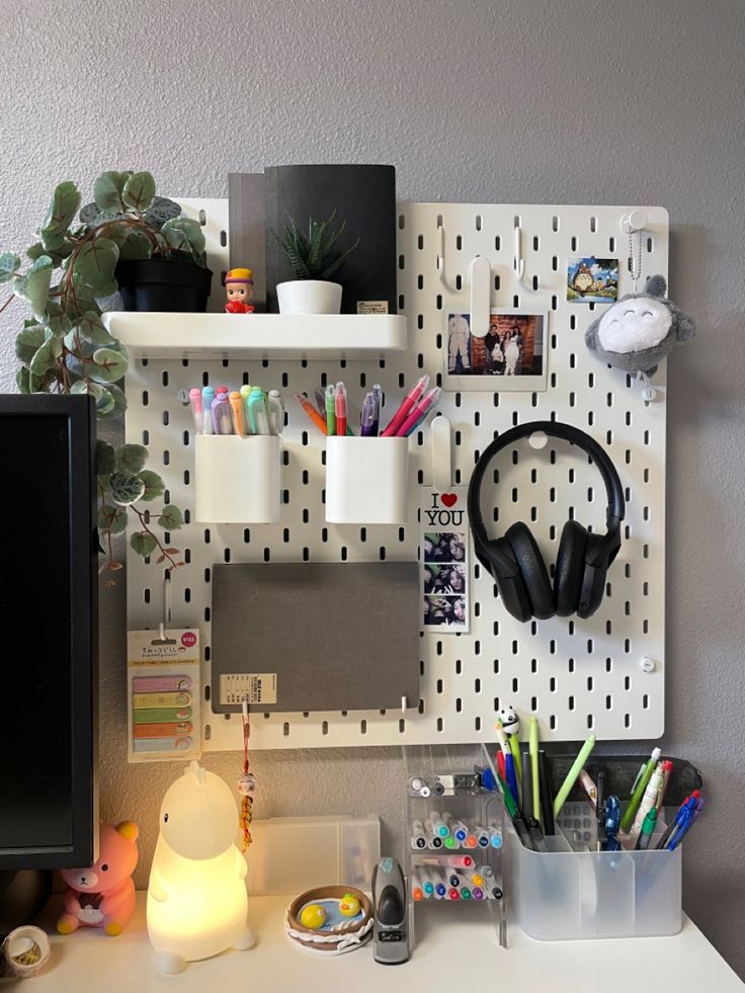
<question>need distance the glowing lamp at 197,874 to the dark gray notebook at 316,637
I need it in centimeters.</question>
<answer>approx. 25.9 centimeters</answer>
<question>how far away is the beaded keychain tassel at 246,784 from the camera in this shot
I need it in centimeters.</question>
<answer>approx. 132.3 centimeters</answer>
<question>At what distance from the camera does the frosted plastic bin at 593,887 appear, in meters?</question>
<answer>approx. 1.284 meters</answer>
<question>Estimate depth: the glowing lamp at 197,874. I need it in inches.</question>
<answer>approx. 49.9 inches</answer>
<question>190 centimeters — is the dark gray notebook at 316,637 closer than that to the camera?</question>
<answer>yes</answer>
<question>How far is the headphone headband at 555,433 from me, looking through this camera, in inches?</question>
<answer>approx. 53.4 inches</answer>
